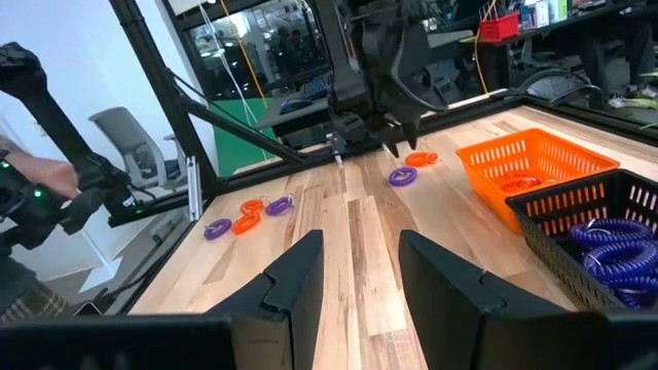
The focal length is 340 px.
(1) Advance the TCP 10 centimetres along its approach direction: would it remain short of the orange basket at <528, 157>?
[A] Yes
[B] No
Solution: A
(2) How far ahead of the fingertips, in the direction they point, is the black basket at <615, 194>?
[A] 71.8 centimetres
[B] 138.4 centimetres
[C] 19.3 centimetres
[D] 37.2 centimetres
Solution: C
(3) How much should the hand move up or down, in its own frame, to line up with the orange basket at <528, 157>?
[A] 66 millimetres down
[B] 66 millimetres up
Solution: A
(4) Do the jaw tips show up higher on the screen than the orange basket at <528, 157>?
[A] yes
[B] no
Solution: B
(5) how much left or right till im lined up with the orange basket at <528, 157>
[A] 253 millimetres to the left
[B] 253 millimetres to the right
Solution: B
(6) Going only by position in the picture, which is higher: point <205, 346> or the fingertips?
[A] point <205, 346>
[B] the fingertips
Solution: B
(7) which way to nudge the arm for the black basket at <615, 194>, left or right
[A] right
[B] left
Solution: A
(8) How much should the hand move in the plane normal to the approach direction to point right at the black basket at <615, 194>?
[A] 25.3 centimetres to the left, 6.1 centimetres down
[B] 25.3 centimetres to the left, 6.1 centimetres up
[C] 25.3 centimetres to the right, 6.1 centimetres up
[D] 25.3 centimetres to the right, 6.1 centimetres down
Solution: D
